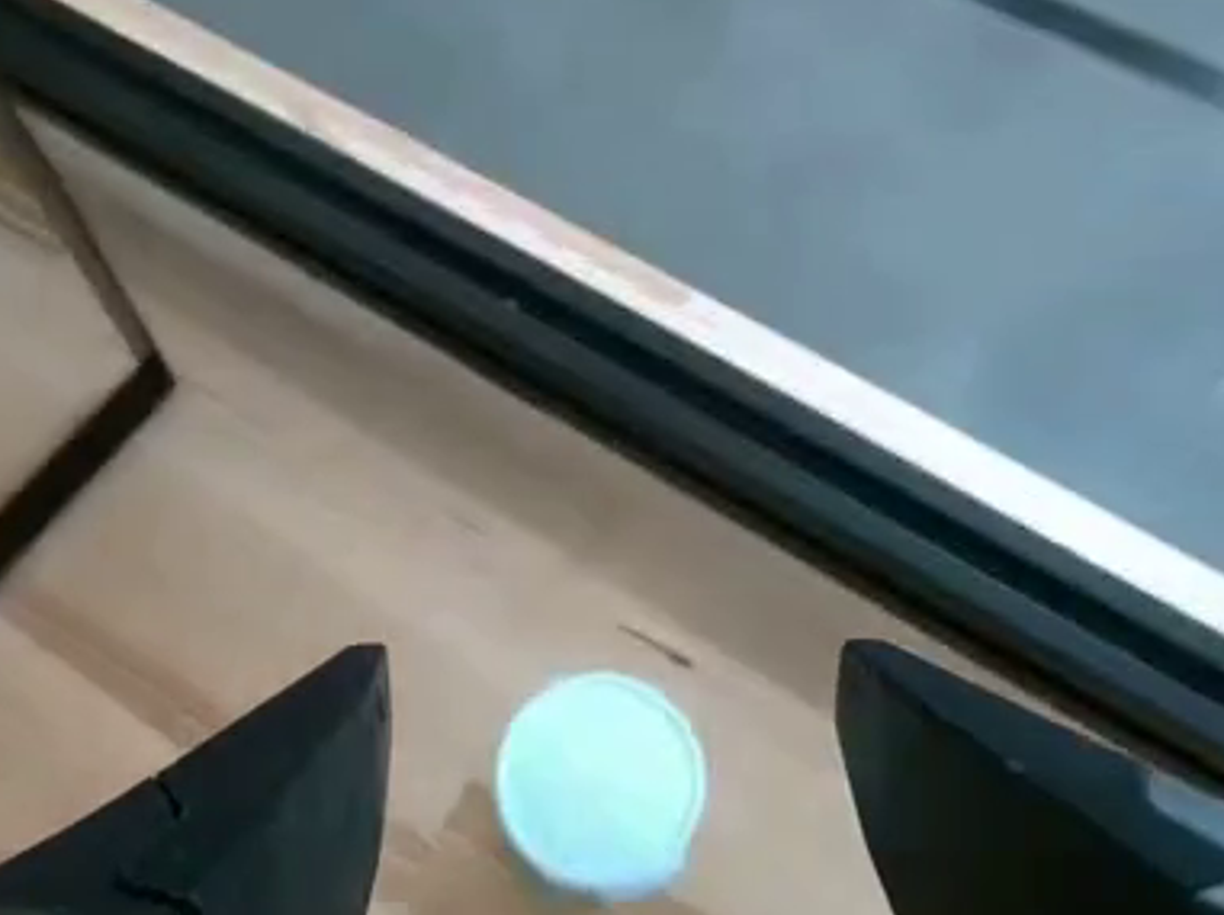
1. Let me know the depth of the white cap. Use inches. Number only.
5.1
2. How wide do my fingers need to spread to hold the white cap in inches? Number only.
1.0
